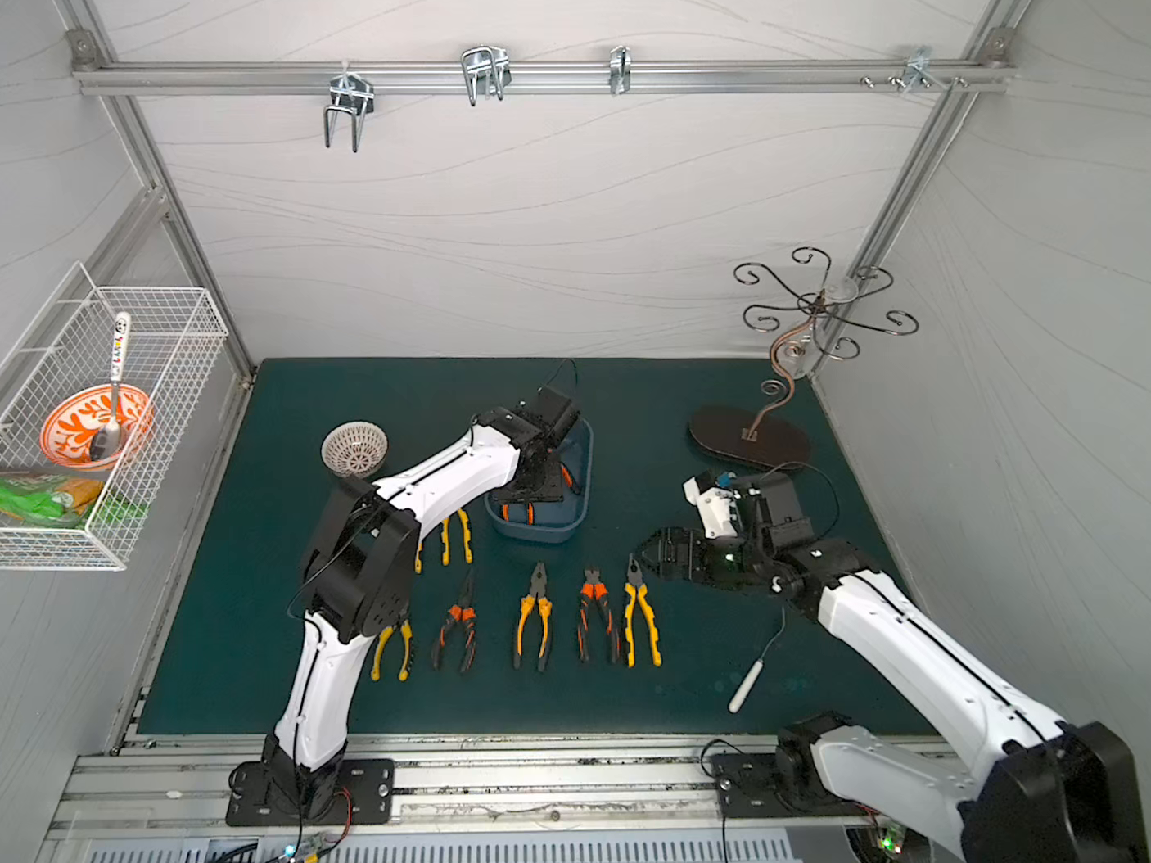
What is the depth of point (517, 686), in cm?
84.7
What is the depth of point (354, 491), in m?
0.558
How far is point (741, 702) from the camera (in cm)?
81.1
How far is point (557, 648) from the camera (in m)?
0.872
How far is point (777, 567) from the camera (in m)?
0.610
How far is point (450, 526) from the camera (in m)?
1.004
